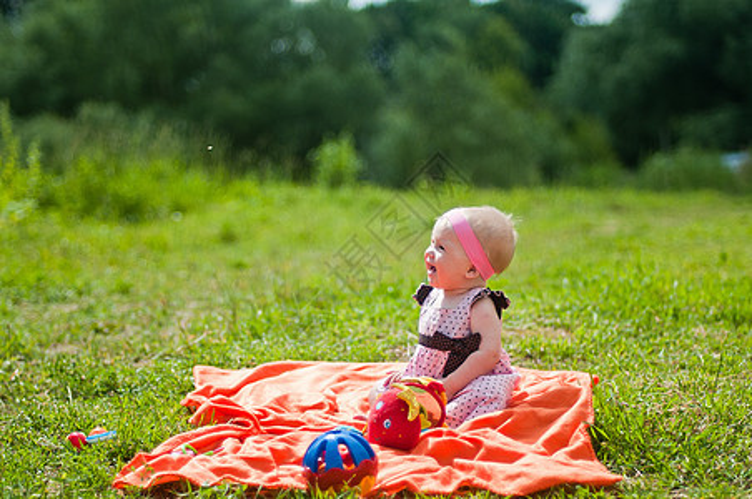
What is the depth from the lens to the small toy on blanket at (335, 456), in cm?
251.8
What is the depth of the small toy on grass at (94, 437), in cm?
296.9
